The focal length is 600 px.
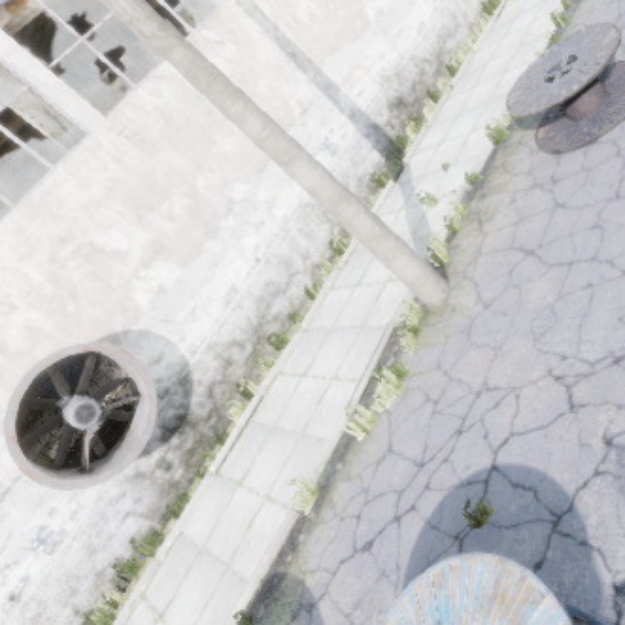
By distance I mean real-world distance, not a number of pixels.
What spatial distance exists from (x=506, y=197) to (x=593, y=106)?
1.97m

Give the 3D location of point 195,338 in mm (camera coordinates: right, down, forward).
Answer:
(-2156, 398, 12023)

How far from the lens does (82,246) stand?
1106cm

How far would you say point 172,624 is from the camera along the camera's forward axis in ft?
31.6

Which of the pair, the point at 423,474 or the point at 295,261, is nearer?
the point at 423,474

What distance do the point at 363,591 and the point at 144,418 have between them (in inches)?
213

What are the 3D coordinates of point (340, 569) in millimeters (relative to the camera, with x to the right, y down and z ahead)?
(376, 2828, 7510)

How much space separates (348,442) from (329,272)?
4828mm

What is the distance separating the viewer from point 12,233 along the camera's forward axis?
10543mm

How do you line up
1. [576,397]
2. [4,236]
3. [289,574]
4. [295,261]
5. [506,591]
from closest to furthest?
1. [506,591]
2. [576,397]
3. [289,574]
4. [4,236]
5. [295,261]

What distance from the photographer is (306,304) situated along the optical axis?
517 inches

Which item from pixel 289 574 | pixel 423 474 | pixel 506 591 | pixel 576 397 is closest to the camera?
pixel 506 591

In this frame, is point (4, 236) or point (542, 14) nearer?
point (4, 236)

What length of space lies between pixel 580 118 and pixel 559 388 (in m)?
4.96

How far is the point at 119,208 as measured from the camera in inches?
447

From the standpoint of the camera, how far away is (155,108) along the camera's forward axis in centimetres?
1168

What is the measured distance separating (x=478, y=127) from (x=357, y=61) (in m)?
3.90

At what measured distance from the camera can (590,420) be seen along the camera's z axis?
589cm

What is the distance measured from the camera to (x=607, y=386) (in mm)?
5945

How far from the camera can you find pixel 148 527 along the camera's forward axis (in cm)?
1160

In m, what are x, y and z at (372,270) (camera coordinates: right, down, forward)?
(1.20, -0.85, 11.66)

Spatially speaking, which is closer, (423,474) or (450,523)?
(450,523)

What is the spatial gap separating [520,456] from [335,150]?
360 inches
